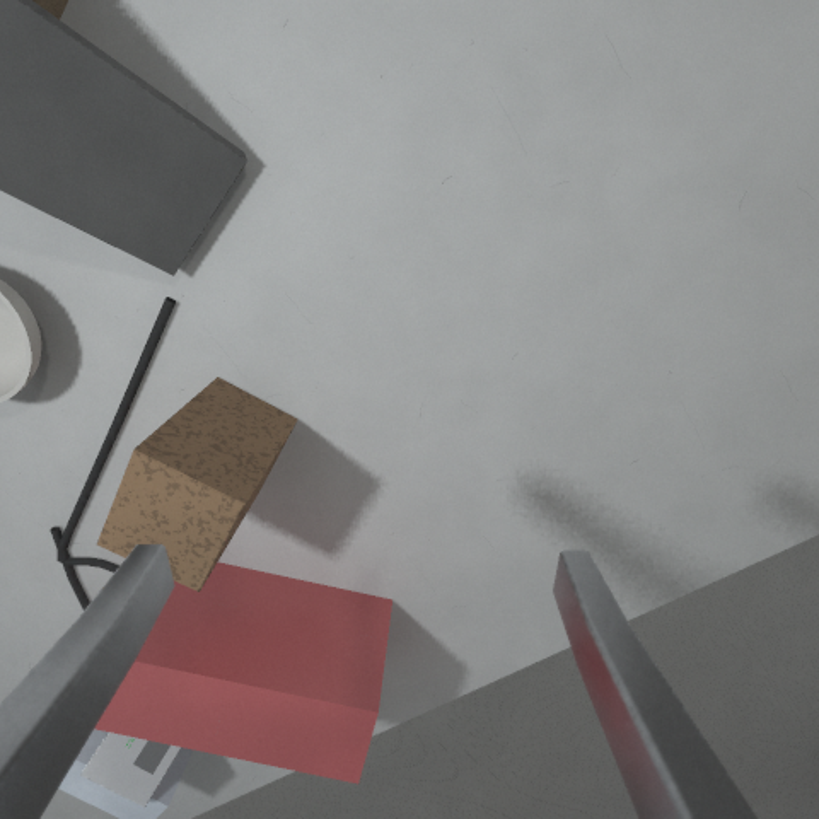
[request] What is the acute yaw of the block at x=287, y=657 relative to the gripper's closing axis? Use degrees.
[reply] 11
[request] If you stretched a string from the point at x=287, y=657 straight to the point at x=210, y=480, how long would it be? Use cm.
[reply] 14.5
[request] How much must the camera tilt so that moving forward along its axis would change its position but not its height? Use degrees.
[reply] 66
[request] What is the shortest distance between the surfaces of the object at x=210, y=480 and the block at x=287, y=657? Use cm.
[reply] 6.9
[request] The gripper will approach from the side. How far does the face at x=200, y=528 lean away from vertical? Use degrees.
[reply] 90
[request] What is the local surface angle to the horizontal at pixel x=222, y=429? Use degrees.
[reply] 90
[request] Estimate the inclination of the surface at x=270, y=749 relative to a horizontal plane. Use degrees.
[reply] 0
